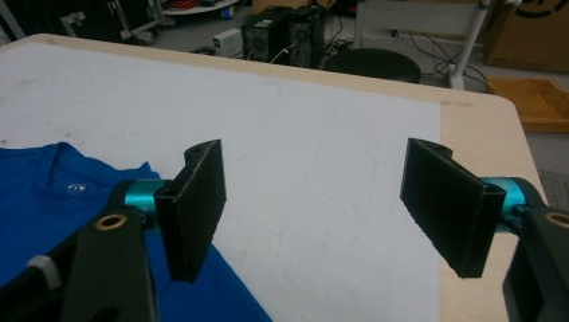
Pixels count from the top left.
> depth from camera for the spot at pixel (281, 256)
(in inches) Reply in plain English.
Roughly 8.9 inches from the viewpoint.
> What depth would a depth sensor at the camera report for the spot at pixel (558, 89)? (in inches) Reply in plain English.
That's 56.9 inches.
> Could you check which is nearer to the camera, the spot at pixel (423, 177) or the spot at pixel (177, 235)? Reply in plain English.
The spot at pixel (177, 235).
